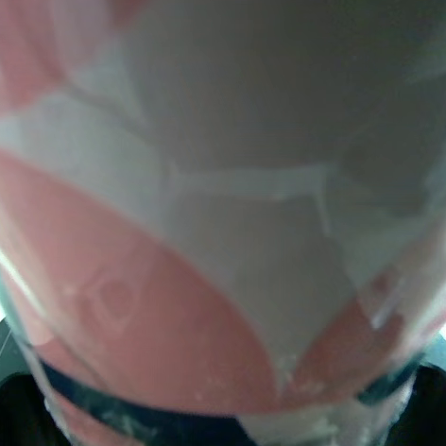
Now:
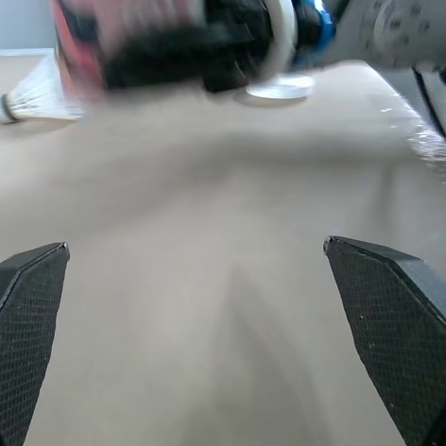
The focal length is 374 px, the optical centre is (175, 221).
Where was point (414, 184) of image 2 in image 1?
out of view
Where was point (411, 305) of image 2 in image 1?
on the gripper
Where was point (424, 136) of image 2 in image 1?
out of view
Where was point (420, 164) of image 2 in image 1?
out of view
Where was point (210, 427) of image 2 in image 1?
out of view
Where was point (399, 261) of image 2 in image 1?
on the gripper
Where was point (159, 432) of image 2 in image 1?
out of view
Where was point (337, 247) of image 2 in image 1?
on the gripper
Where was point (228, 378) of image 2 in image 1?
out of view
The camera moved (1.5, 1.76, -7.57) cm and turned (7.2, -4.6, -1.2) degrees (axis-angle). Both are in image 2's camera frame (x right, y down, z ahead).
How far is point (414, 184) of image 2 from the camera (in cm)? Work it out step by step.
Same point in image 1: out of view, so can't triangulate
Depth by eye ≈ 21.1 cm
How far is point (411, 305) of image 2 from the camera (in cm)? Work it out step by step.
Same point in image 1: it moves with the camera, so can't triangulate
Depth by eye ≈ 6.7 cm
